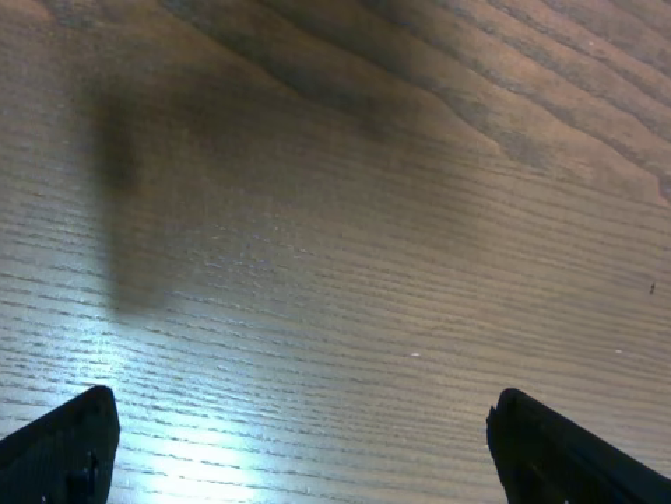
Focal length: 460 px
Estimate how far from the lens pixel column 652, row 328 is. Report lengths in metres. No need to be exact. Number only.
0.22
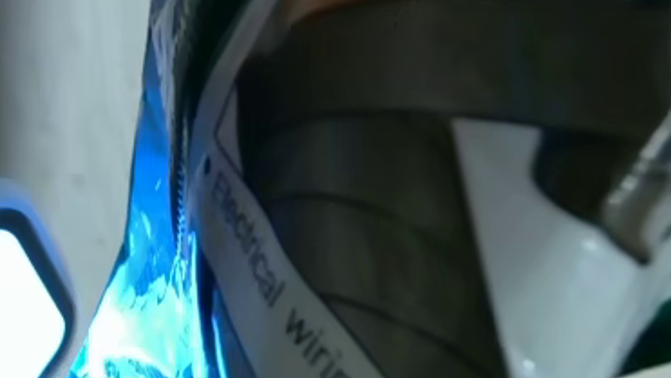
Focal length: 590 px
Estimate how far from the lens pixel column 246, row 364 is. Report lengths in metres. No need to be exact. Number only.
0.06
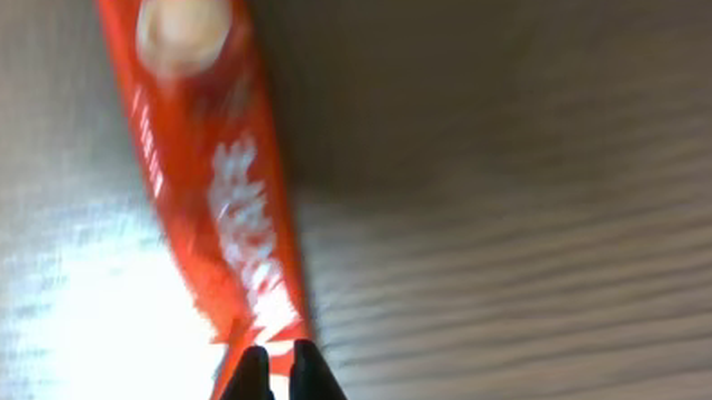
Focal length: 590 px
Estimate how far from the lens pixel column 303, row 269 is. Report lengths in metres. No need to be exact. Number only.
0.14
